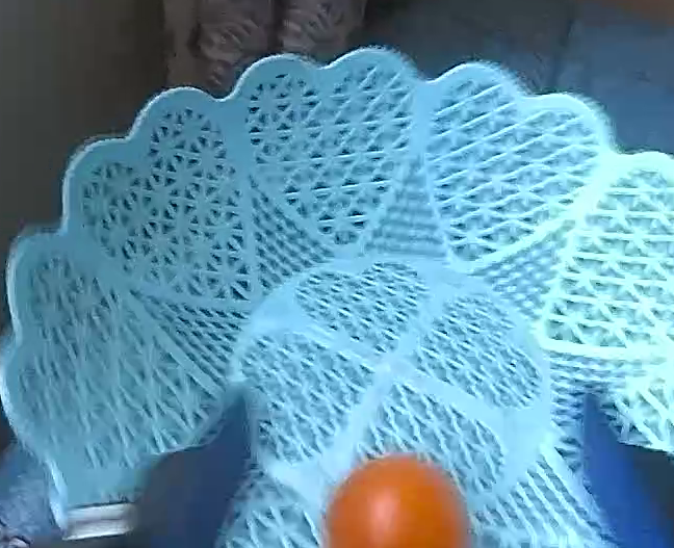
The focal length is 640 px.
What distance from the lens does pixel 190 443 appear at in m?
0.175

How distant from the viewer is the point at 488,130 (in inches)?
9.61

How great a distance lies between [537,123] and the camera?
0.775 ft

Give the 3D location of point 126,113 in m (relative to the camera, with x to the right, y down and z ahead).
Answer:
(-0.116, -0.085, 0.329)

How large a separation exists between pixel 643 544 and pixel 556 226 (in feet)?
0.563

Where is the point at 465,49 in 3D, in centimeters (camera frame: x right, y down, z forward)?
(7.5, -13.4, 36.2)

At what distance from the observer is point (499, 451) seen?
18.5cm

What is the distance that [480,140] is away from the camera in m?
0.246

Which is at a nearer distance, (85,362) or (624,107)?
(85,362)

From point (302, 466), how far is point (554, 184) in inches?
5.53

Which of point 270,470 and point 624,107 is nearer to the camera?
point 270,470

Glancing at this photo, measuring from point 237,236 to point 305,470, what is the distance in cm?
9.0

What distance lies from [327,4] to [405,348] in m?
0.161

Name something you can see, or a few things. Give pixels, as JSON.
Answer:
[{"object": "mesh basket", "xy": [314, 179]}]

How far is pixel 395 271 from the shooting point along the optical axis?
0.239m

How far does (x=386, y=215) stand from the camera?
0.818ft

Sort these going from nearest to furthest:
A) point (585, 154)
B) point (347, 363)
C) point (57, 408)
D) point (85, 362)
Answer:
point (57, 408) < point (85, 362) < point (347, 363) < point (585, 154)

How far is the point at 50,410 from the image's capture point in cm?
13.8
